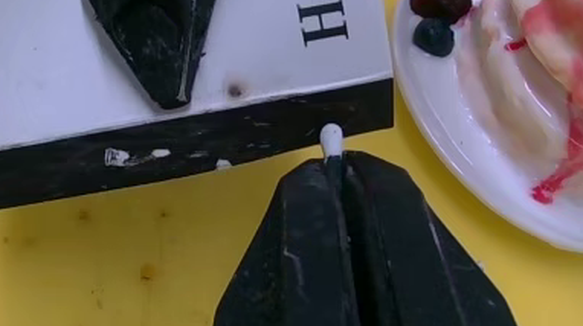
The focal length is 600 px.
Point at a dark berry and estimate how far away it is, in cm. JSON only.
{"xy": [434, 34], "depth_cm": 19.7}
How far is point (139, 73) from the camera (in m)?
0.103
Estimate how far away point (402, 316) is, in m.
0.061
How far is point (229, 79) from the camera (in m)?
0.105
